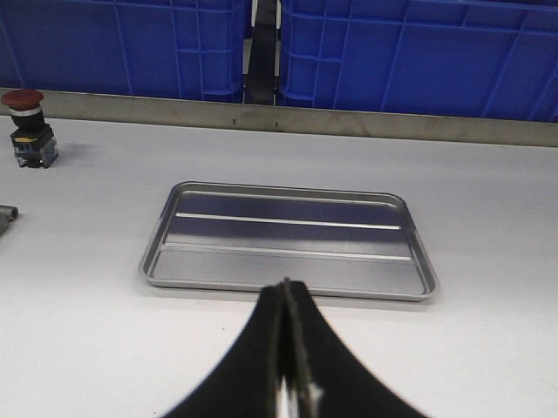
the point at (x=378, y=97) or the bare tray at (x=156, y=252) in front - The bare tray at (x=156, y=252).
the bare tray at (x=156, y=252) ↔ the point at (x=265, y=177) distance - 16.6 centimeters.
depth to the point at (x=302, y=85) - 55.9 centimeters.
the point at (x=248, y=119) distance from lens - 57.9 centimeters.
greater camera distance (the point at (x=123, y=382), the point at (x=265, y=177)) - The point at (x=265, y=177).
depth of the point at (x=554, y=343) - 31.3 centimeters.
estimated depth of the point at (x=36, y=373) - 26.9 centimeters.
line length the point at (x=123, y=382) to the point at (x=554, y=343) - 30.0 centimeters.
